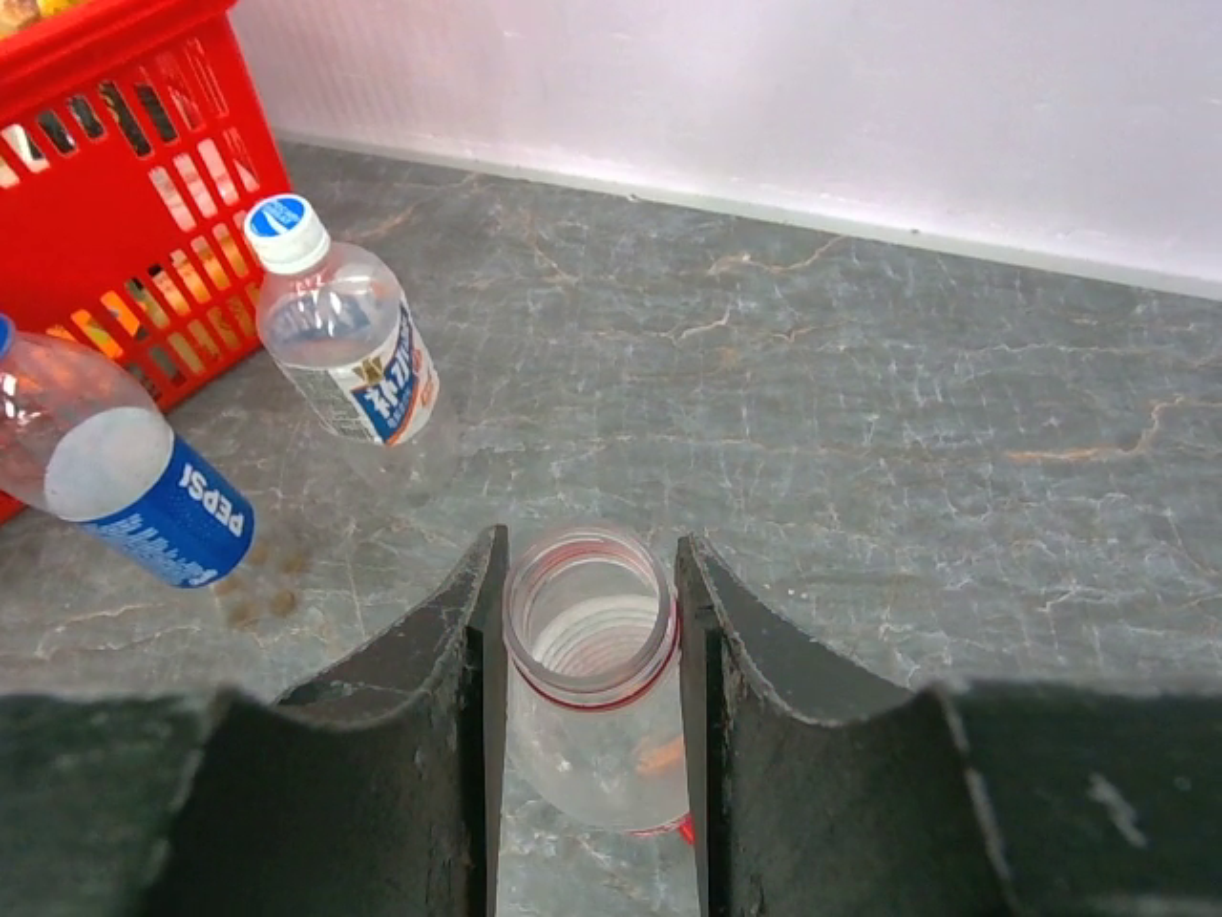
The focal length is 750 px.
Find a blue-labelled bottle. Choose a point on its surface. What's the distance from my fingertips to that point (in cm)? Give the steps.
Where the fingertips would meet: at (597, 549), depth ≈ 14.9 cm
Blue-labelled bottle: at (90, 453), depth ≈ 28.8 cm
Ahead = object depth - fingertip depth = 28.8 - 14.9 = 13.9 cm
Right of the fingertips ≈ -19.9 cm
Down from the fingertips ≈ -2.0 cm
Total distance = √(ahead² + right² + down²) = √(13.9² + (-19.9)² + (-2.0)²) = 24.4 cm
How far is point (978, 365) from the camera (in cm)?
48.7
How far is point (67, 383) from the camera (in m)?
0.28
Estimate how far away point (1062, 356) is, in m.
0.49
